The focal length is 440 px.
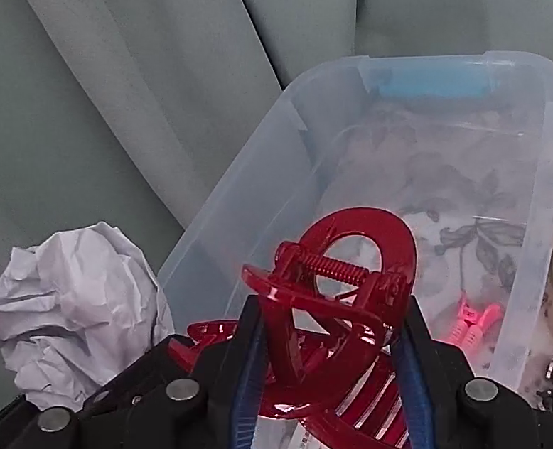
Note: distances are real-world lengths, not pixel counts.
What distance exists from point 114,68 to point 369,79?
0.617 feet

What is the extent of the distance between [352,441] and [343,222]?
66 mm

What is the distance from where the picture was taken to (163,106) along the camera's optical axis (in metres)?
0.33

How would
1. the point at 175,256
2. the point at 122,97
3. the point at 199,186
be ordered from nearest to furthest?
the point at 175,256 < the point at 122,97 < the point at 199,186

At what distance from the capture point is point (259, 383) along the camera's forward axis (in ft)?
0.32

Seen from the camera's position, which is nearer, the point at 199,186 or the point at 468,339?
the point at 468,339

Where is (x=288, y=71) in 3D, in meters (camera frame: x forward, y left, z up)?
(0.395, -0.009, 0.144)

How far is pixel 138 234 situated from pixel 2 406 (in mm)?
207

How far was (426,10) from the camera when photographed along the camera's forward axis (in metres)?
0.32

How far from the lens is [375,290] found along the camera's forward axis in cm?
11.1

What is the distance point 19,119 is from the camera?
0.29 m

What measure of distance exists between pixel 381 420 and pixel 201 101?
1.039ft

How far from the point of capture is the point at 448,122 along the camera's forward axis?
29.9 cm

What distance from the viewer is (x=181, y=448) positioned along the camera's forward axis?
0.07m

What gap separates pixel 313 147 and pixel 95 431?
301 millimetres

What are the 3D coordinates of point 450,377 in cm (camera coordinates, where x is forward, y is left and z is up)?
(8.1, -3.5, -3.2)

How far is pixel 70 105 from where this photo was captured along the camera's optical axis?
0.32 m

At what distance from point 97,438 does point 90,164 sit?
311mm

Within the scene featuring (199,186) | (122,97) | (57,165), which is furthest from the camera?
(199,186)

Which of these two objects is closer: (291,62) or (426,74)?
(426,74)

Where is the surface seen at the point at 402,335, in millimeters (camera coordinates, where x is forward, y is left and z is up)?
(100, -30, -27)

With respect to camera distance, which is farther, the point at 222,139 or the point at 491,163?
the point at 222,139

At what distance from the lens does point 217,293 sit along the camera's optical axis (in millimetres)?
287
